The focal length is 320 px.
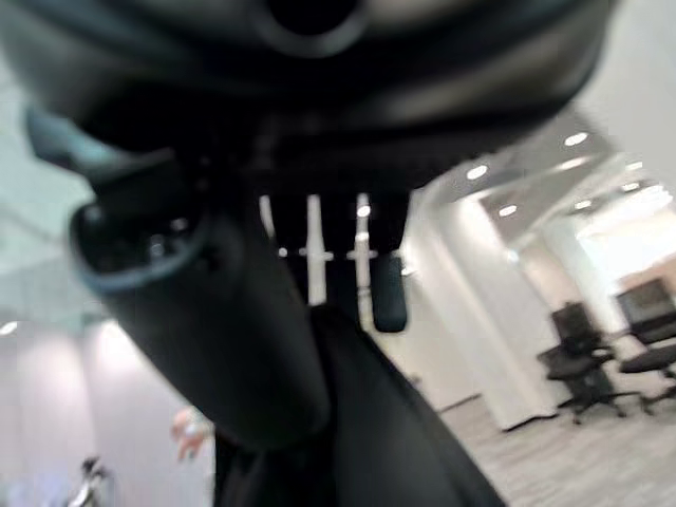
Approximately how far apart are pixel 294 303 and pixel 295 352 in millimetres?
11

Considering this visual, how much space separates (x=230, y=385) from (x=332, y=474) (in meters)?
0.04

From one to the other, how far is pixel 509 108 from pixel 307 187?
0.04m

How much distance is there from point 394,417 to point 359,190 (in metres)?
0.06

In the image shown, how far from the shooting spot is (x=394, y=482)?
7.4 centimetres

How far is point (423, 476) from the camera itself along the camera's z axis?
7.5 centimetres

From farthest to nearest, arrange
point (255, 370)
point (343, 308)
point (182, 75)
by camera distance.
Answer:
1. point (343, 308)
2. point (255, 370)
3. point (182, 75)

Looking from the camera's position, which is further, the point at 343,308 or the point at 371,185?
the point at 343,308

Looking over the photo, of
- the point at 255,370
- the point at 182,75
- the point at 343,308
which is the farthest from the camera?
the point at 343,308

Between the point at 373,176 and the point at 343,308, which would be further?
the point at 343,308

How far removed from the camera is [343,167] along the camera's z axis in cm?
6.5

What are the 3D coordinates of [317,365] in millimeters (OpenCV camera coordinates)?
(-5, 25, 77)

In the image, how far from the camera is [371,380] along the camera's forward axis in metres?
0.08

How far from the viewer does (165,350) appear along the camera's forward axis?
0.195 ft

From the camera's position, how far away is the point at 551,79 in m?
0.05

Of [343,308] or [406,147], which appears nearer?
[406,147]

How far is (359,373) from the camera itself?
0.08 metres

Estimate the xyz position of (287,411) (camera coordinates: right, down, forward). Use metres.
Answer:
(-0.011, 0.033, 0.071)

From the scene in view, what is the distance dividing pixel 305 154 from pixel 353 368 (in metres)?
0.05

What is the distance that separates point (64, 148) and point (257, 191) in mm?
31

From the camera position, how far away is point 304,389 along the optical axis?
7.2 centimetres

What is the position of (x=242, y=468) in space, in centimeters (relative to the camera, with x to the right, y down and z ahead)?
(-2.4, 5.2, 8.0)

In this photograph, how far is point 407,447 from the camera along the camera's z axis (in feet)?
0.25
